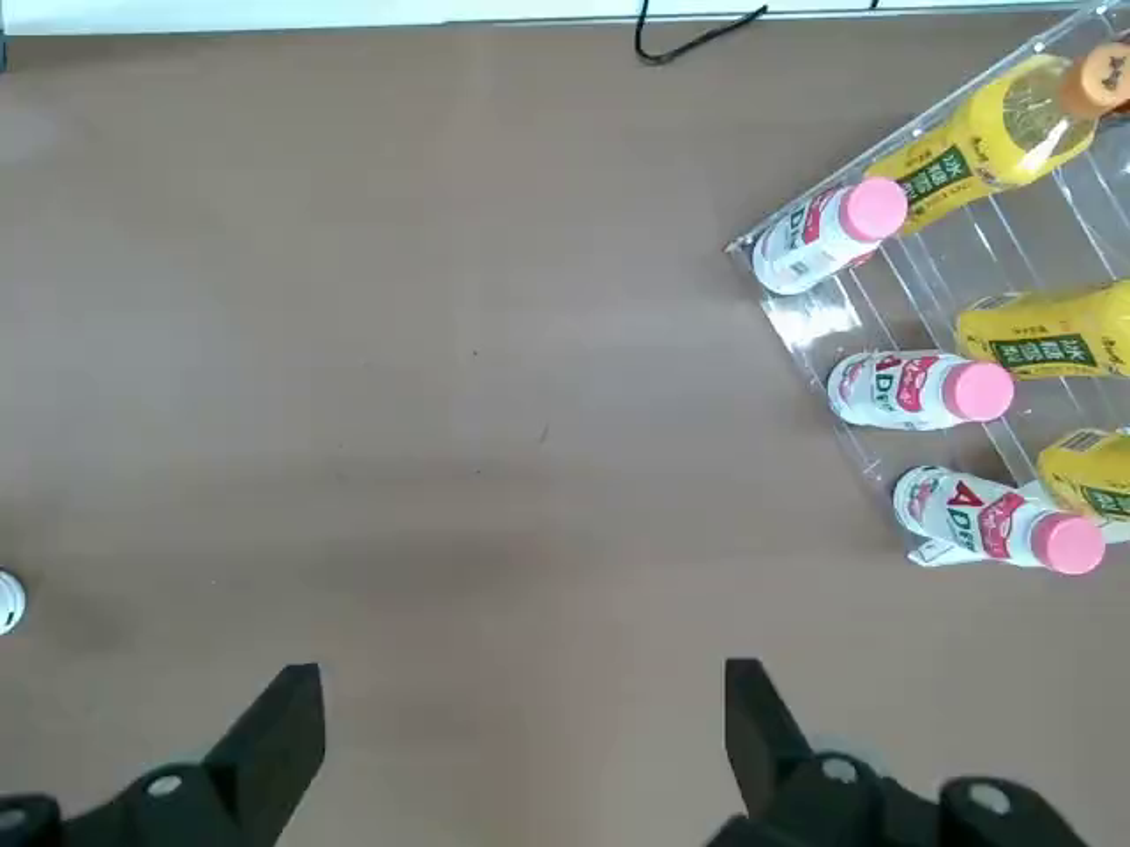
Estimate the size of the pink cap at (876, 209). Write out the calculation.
Physical span ≈ 4.1 cm
Edge pixels: (841, 209), (906, 209)
Span in the image = 906 − 841 = 65 px
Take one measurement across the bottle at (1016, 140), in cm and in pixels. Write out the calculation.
Physical span ≈ 5.9 cm
Edge pixels: (983, 87), (1039, 177)
Span in the image = √((1039 − 983)² + (177 − 87)²) = 106 px
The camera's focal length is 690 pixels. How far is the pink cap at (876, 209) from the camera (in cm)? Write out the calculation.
Distance from the camera = focal length × physical span / span in the image = 690 × 4.1 / 65 = 43.5 cm
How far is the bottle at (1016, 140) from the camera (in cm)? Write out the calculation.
Distance from the camera = focal length × physical span / span in the image = 690 × 5.9 / 106 = 38.4 cm
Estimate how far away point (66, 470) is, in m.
0.649
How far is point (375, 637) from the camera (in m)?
0.661
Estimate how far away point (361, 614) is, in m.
0.659
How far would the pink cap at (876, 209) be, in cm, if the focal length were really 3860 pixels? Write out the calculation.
Distance from the camera = focal length × physical span / span in the image = 3860 × 4.1 / 65 = 243.5 cm
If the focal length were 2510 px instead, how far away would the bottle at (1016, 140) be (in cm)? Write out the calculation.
Distance from the camera = focal length × physical span / span in the image = 2510 × 5.9 / 106 = 139.7 cm
